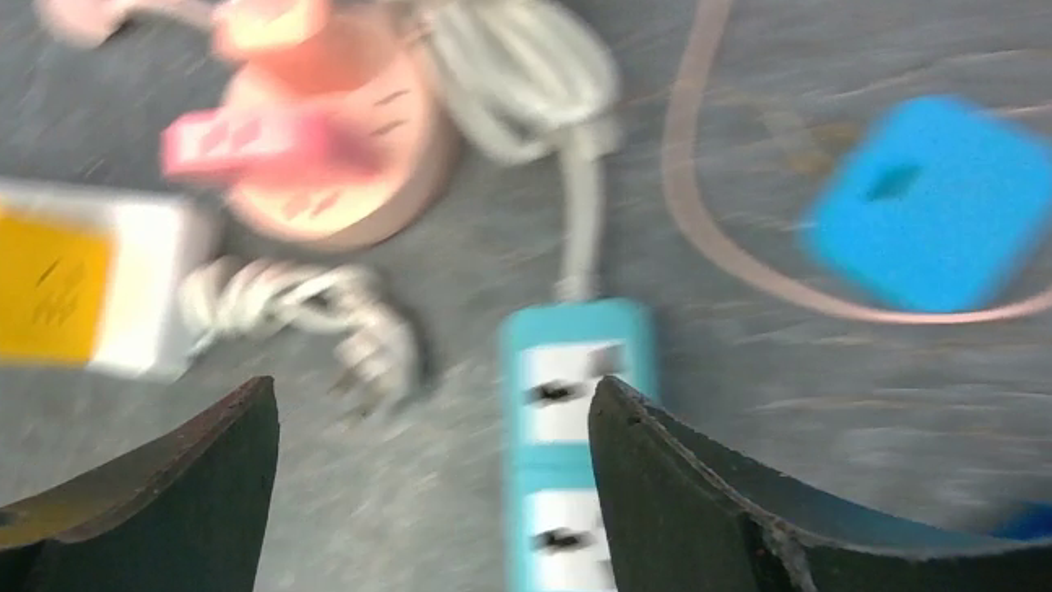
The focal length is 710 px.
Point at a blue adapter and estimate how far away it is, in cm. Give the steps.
Pixel: (942, 204)
Edges: (879, 300), (996, 119)
Size in pixels = √((996 − 879)² + (300 − 119)²) = 216 px
Actual size ≈ 6.8 cm
Depth = focal length × actual size / size in pixels = 710 × 6.8 / 216 = 22.4 cm
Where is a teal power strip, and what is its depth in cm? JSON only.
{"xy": [569, 474], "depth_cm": 23.8}
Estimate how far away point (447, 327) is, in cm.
29.3
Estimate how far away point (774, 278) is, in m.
0.25
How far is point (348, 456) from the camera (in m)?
0.30
